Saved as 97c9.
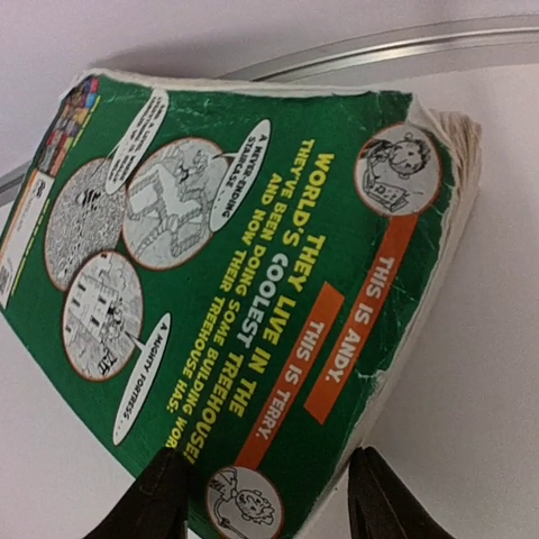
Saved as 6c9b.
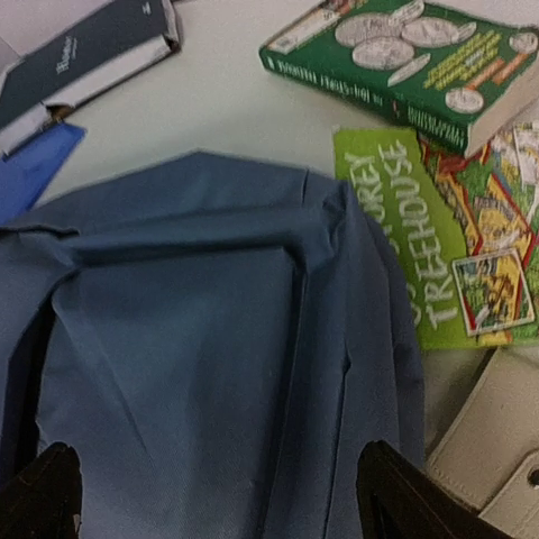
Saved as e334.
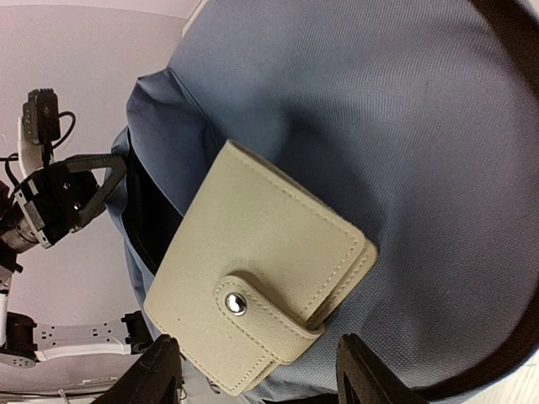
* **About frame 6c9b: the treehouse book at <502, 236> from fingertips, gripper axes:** right: 5.7 inches / up: 1.1 inches / forward: 3.8 inches
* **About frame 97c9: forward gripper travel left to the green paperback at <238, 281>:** 0.9 inches
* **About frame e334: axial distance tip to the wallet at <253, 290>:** 0.9 inches
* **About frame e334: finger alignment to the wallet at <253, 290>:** left: 0.2 inches / up: 0.3 inches
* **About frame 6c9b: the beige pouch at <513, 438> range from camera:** 5.2 inches
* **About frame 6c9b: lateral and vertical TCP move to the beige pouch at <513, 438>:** right: 5.2 inches / down: 1.6 inches
